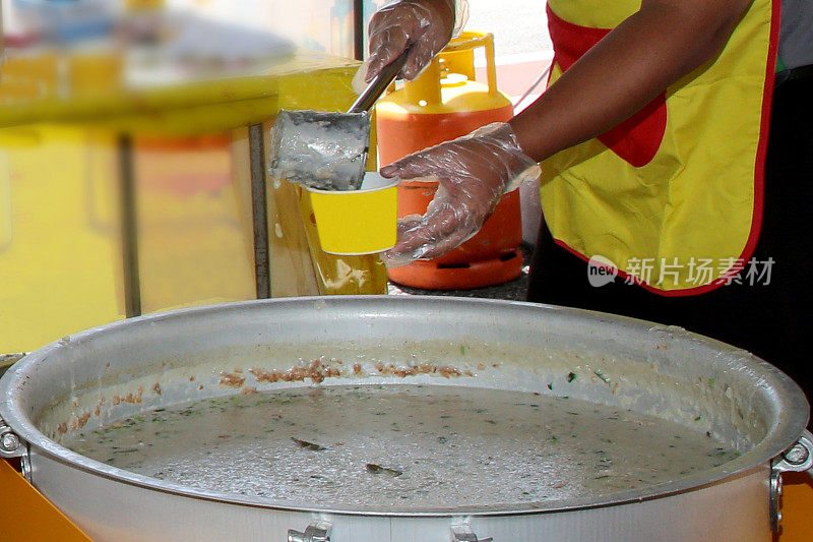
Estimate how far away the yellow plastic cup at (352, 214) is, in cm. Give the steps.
Endpoints: (306, 198), (397, 198)
Actual span ≈ 11.1 cm
Span in pixels = 397 − 306 = 91 px
Focal length ≈ 2110 px
Depth = focal length × actual span ÷ span in pixels = 2110 × 11.1 ÷ 91 = 257.4 cm
